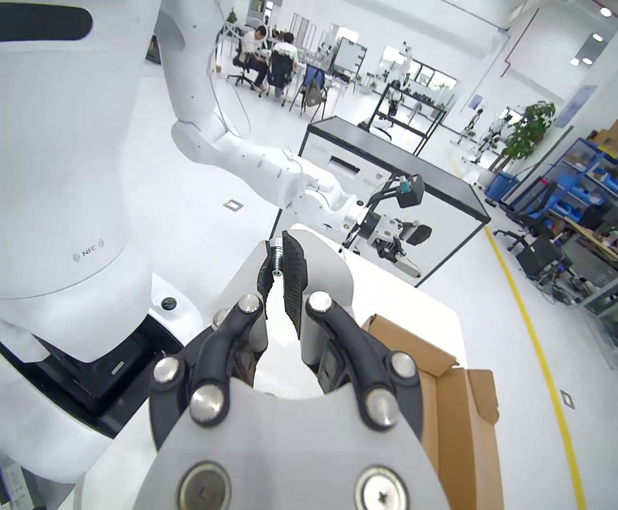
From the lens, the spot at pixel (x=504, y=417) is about fifty inches away.
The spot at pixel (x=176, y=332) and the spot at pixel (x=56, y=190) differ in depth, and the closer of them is the spot at pixel (x=56, y=190).
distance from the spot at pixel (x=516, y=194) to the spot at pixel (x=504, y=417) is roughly two hundred three inches
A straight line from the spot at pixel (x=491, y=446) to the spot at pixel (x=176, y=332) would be thirty-four inches long.
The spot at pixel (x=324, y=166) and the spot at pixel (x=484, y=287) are ninety inches apart.
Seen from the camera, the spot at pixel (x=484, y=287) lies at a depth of eighty-eight inches.
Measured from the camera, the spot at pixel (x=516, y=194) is one hundred seventy-nine inches away.
